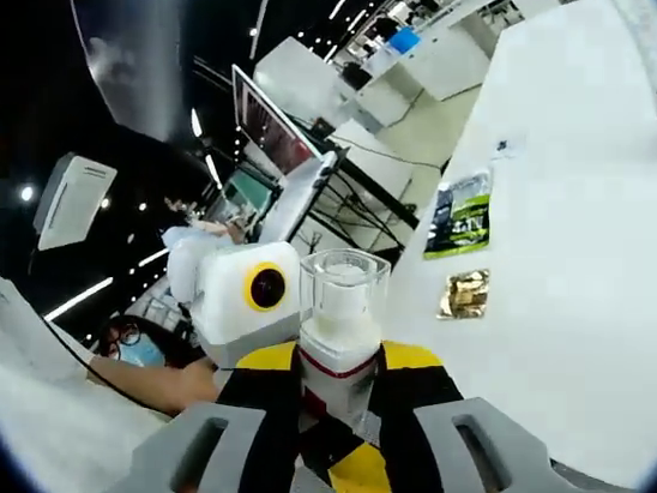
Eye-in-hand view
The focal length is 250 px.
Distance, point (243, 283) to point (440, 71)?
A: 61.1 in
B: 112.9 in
B
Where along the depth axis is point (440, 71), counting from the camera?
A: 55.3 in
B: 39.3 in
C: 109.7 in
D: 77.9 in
D
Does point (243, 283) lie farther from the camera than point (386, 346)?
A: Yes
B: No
A
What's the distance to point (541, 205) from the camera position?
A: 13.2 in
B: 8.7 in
B
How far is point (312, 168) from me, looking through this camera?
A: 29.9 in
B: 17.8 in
B
